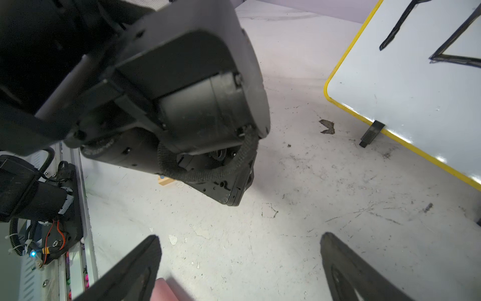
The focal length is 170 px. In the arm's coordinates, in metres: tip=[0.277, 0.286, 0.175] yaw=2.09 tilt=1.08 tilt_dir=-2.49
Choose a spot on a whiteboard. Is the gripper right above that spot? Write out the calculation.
Whiteboard: pixel (421, 96)
Spot straight below the gripper: (267, 259)
Gap right in the image ≈ 0.220 m
Gap up in the image ≈ 0.162 m
Image right, in the arm's axes = (cos(yaw), sin(yaw)) = (cos(2.09), sin(2.09)) = (-0.496, 0.868)
Image up, in the arm's axes = (-sin(yaw), cos(yaw)) = (-0.868, -0.496)
Move = gap right × image right + gap up × image up = 0.220 × (-0.496, 0.868) + 0.162 × (-0.868, -0.496) = (-0.250, 0.111) m
Target = tip + move = (0.277, 0.286) + (-0.250, 0.111) = (0.027, 0.397) m
Distance to move = √((-0.250)² + 0.111²) = 0.274 m
Lined up (within 0.02 m)? 0.274 ≥ 0.02, so no
